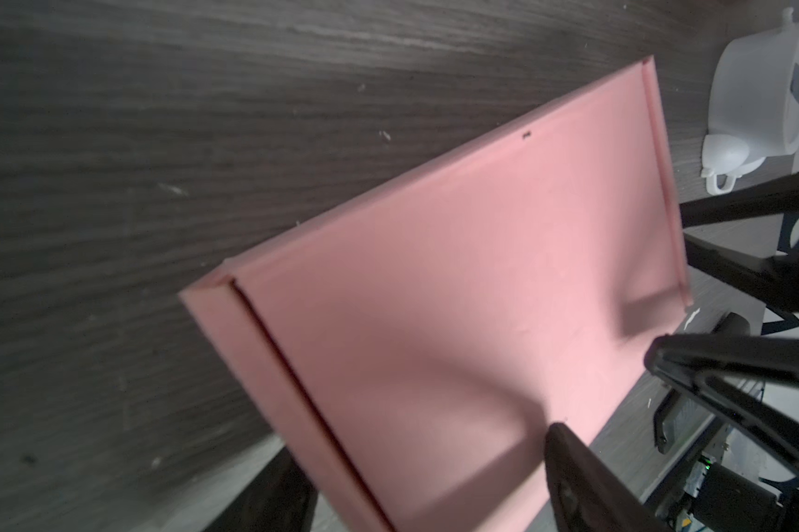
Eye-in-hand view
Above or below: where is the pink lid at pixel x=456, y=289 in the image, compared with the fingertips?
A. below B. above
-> B.
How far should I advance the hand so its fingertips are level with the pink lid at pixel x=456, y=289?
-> 0.6 centimetres
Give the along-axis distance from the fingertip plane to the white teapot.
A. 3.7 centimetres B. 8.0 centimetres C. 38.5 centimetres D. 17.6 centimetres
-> D.
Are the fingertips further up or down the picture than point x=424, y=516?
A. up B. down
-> A.
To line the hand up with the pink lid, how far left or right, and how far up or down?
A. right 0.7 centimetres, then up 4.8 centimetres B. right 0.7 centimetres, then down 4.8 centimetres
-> A.
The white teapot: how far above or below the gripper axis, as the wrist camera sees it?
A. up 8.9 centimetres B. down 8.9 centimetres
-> A.
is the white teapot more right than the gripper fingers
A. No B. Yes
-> B.
